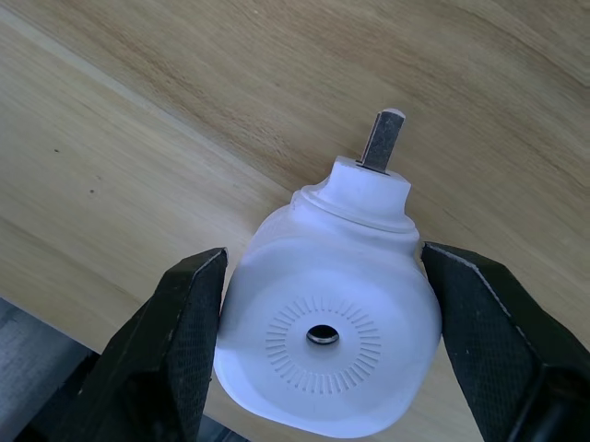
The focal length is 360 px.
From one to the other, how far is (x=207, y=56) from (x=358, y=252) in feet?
0.248

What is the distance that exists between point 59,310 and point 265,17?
12.9 cm

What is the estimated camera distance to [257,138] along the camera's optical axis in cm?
11.5

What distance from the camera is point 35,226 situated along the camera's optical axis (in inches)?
5.13

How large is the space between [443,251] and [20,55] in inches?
5.69

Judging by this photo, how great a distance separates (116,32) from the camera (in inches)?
4.34

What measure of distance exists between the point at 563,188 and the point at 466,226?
0.102 feet

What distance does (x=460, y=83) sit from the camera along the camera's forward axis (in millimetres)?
105

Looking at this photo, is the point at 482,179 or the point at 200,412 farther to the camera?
the point at 482,179

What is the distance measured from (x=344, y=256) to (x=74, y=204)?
0.102 m

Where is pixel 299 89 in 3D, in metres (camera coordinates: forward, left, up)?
(0.110, -0.001, 0.039)

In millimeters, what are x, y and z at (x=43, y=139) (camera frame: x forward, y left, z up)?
(122, 86, 27)

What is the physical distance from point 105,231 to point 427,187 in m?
0.112

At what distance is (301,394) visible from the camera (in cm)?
8.9

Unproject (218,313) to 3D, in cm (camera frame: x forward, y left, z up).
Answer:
(9.6, 2.1, -2.5)

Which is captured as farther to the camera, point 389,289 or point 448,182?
point 448,182

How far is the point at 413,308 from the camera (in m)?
0.083

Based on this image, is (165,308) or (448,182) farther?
(448,182)

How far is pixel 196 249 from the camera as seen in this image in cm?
12.7

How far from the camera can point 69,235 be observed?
13.0 centimetres

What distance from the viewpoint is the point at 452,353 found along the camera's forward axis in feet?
0.296
